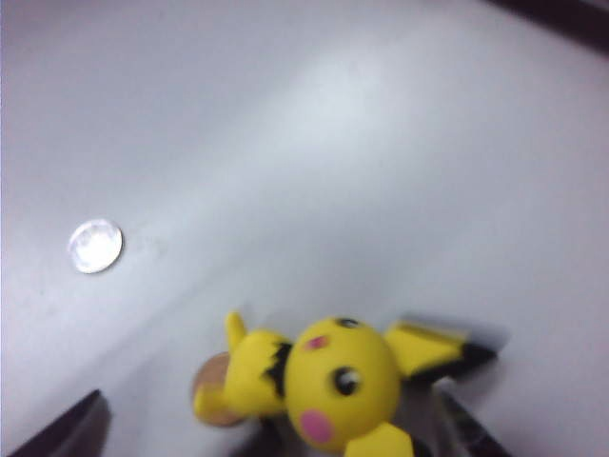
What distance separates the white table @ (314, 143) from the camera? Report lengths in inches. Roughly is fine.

The white table @ (314, 143) sits about 7 in away.

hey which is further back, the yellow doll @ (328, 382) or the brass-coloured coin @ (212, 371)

That would be the brass-coloured coin.

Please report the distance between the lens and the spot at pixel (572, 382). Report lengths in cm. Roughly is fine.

Depth: 13 cm.

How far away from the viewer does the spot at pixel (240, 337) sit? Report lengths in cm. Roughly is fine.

The spot at pixel (240, 337) sits about 13 cm away.

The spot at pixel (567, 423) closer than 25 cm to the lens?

yes

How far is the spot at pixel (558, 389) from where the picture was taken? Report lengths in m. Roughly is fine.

About 0.13 m.

